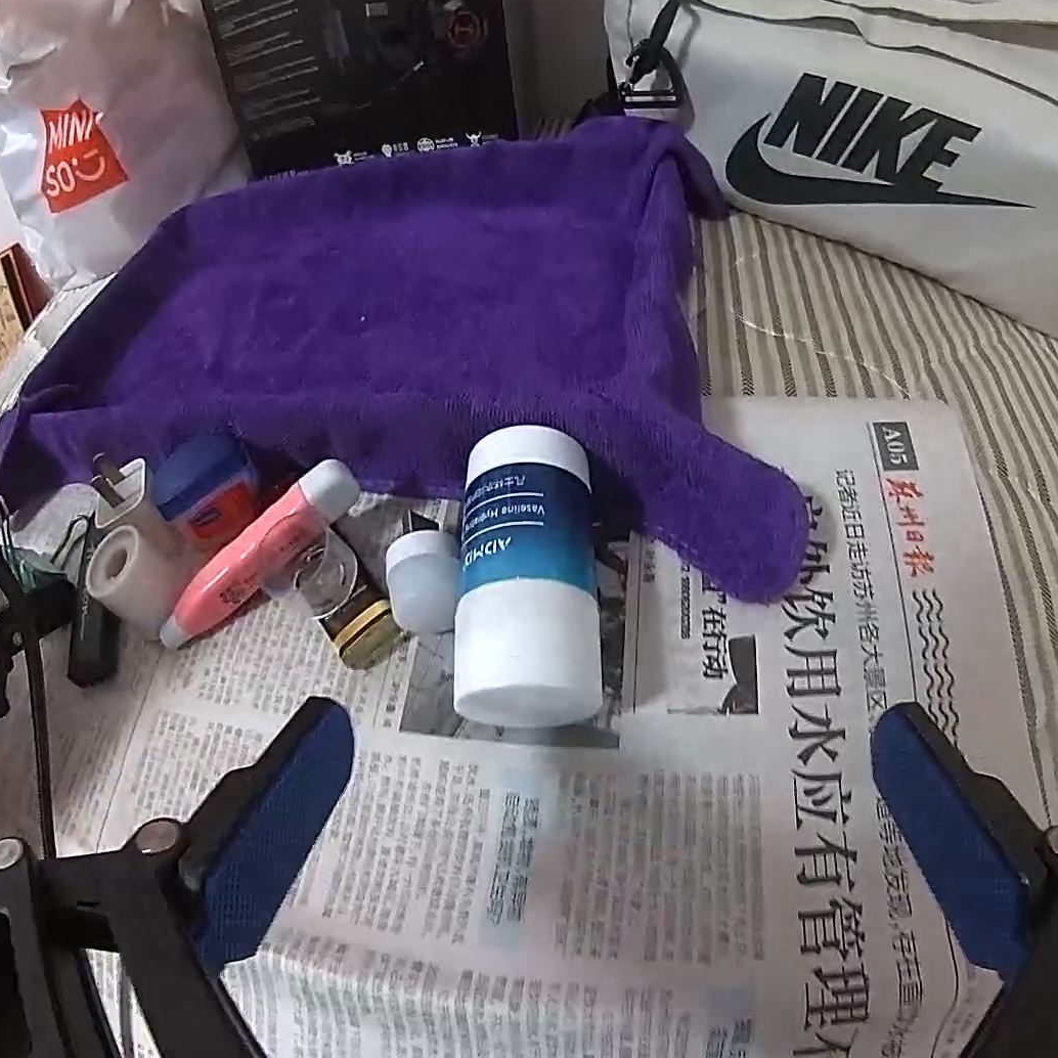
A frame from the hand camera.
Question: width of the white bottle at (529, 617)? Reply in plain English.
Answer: About 3.2 centimetres across.

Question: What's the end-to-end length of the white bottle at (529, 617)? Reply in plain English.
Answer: It comes to about 7.9 centimetres.

